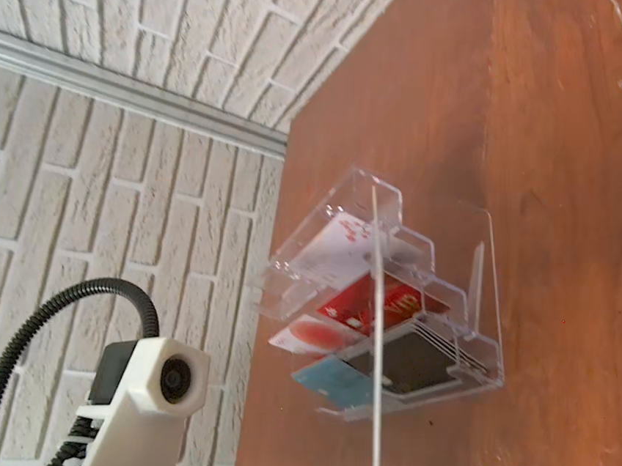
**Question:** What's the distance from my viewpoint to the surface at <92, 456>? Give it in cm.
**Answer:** approximately 21.9 cm

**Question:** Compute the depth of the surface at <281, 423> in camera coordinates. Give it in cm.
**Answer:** approximately 58.4 cm

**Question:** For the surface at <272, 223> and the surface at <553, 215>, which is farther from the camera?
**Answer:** the surface at <272, 223>

